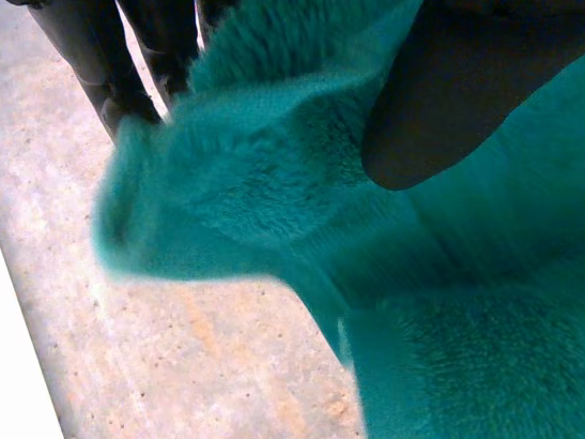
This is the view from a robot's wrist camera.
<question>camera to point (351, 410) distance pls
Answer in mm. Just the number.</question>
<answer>503</answer>
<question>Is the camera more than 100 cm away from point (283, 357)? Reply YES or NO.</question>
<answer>NO</answer>
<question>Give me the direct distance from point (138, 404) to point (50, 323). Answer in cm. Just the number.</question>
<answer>18.4</answer>
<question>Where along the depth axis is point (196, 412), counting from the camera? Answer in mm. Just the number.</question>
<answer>527</answer>
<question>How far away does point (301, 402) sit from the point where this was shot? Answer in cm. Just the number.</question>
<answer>51.3</answer>
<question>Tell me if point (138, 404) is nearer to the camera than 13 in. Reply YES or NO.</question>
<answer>NO</answer>
